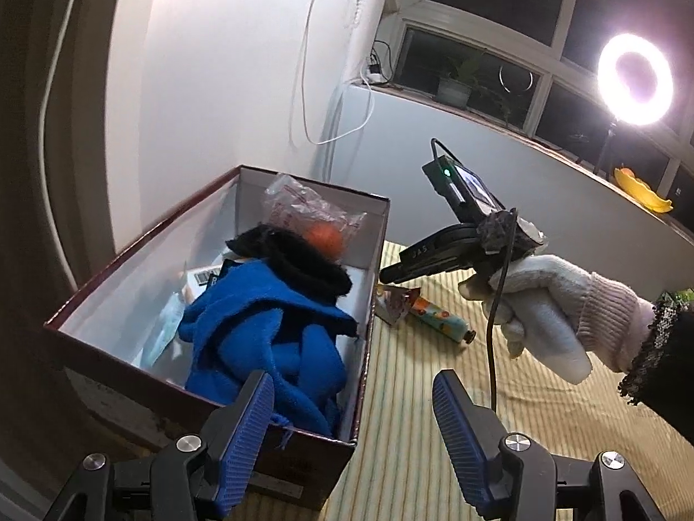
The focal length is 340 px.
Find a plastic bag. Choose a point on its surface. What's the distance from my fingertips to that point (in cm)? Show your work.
Where the fingertips would meet: pixel (352, 376), depth ≈ 13.1 cm
Plastic bag: pixel (293, 205), depth ≈ 35.0 cm
Forward = object depth − fingertip depth = 35.0 − 13.1 = 21.9 cm
Right of the fingertips ≈ -6.2 cm
Down from the fingertips ≈ -12.0 cm
Distance = √(forward² + right² + down²) = √(21.9² + (-6.2)² + (-12.0)²) = 25.7 cm
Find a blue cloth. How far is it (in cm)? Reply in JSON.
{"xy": [250, 321], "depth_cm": 19.1}
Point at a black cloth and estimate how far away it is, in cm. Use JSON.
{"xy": [290, 256], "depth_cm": 24.6}
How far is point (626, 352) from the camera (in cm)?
21.9
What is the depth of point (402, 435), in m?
0.251
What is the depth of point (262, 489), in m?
0.181
